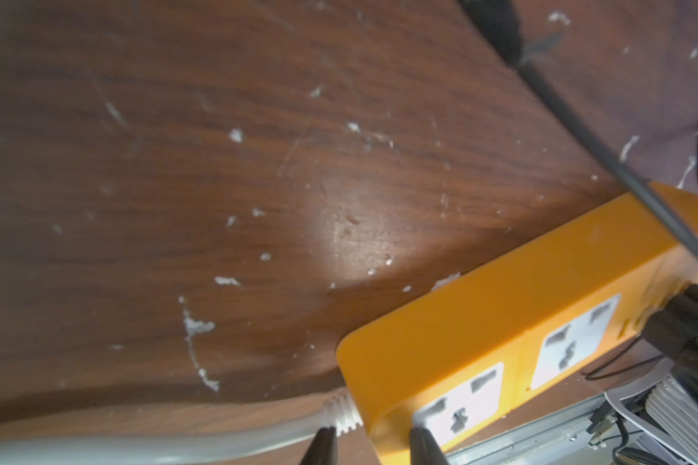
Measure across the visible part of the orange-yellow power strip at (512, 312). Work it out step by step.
True size ~ 5.6 cm
Edge pixels: (484, 265), (553, 383)
Size in pixels = sqrt((553 - 484)**2 + (383 - 265)**2) = 137 px
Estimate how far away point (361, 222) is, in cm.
8.0
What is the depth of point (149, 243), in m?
0.06
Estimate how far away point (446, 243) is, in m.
0.10
